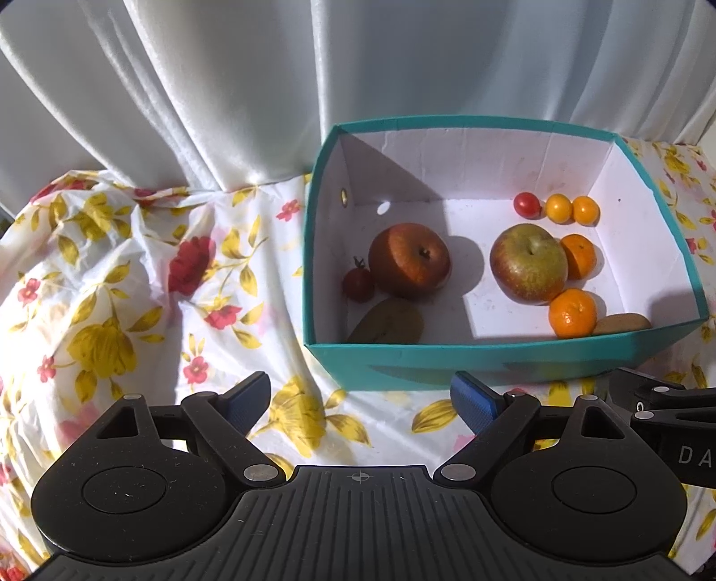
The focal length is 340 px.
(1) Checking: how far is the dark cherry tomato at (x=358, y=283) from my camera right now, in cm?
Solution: 28.4 cm
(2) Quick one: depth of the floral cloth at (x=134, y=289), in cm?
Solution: 29.6 cm
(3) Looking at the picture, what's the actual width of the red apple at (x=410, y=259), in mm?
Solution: 65 mm
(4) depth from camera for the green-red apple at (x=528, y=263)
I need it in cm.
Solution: 23.5 cm
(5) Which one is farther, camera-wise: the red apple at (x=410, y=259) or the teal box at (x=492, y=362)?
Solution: the red apple
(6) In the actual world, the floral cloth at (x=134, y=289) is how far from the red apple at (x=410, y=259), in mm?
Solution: 277 mm
